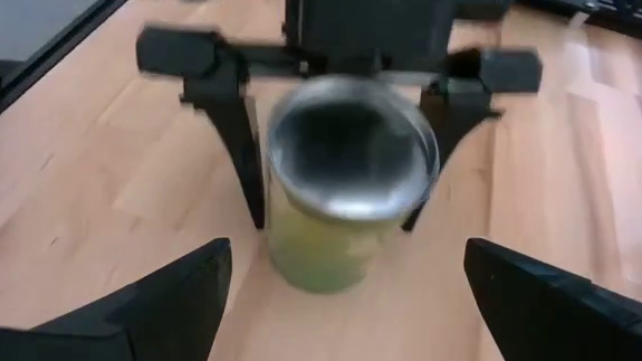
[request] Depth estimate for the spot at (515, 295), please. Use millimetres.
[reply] about 84 mm
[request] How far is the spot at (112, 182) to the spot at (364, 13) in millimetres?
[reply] about 178 mm
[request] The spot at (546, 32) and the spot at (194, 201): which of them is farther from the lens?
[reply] the spot at (546, 32)
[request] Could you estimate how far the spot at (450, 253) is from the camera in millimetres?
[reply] about 225 mm
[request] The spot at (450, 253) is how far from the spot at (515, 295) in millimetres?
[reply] about 147 mm
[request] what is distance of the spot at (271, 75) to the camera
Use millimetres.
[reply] about 170 mm
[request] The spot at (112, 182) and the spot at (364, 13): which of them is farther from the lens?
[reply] the spot at (112, 182)
